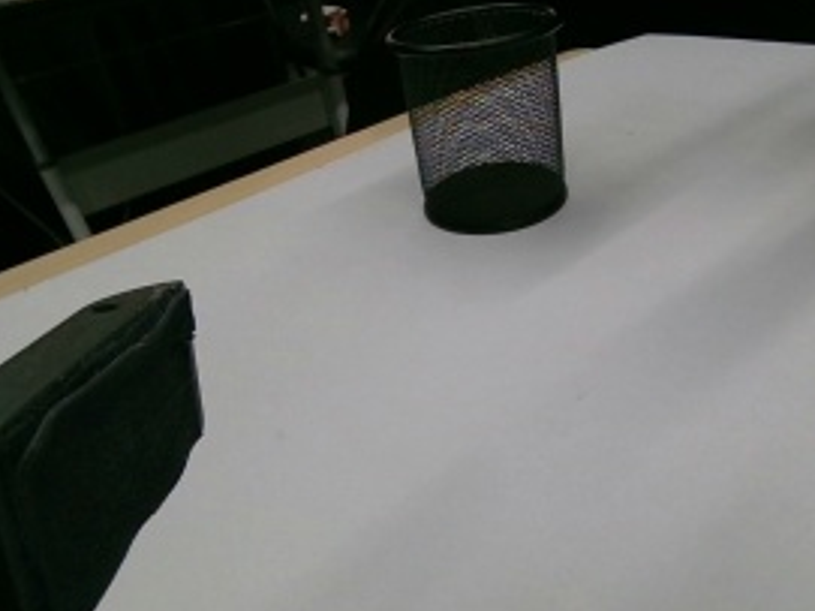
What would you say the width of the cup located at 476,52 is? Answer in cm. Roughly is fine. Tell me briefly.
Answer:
That'd be about 7 centimeters.
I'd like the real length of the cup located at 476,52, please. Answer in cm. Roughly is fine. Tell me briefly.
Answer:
Approximately 12 centimeters.
